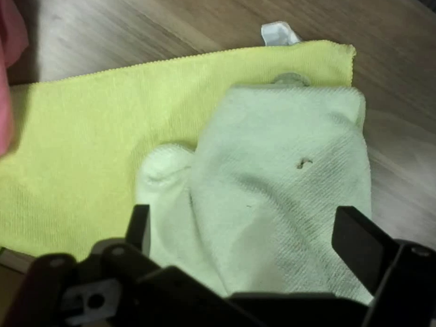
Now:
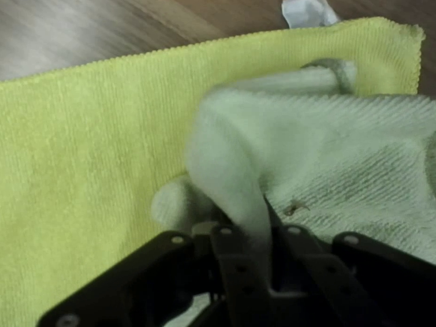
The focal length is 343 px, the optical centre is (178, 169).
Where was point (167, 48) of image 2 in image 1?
[183, 56]
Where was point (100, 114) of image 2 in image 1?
[138, 98]
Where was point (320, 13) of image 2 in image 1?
[286, 35]
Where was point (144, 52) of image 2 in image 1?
[168, 58]
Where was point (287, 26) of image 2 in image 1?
[263, 43]
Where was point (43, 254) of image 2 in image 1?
[100, 188]
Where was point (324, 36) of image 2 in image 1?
[287, 52]
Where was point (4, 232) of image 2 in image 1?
[76, 172]
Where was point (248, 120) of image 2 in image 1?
[232, 106]
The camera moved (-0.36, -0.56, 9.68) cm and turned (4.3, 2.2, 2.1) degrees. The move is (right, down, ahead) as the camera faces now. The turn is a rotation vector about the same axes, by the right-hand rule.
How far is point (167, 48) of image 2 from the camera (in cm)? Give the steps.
Same point in image 1: (183, 56)
Lens distortion: small
With the camera's turn undone = (183, 56) rotated by (-4.3, -2.2, -2.1) degrees = (166, 84)
Parallax in y = 84 - 48 = 36 px
Pixels from centre = 84 - 169 = -85 px
Depth = (focal length * move down - pixels from centre * move ahead) / parallax = (343 * (-0.56) - (-85) * 9.68) / 36 = (-192.08 - (-822.8)) / 36 = 630.72 / 36 = 17.5 cm
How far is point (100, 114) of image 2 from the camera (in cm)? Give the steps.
Same point in image 1: (138, 98)
Lens distortion: small
With the camera's turn undone = (138, 98) rotated by (-4.3, -2.2, -2.1) degrees = (123, 126)
Parallax in x = 123 - 100 = 23 px
Pixels from centre = 123 - 178 = -55 px
Depth = (focal length * move right - pixels from centre * move ahead) / parallax = (343 * (-0.36) - (-55) * 9.68) / 23 = (-123.48 - (-532.4)) / 23 = 408.92 / 23 = 17.8 cm
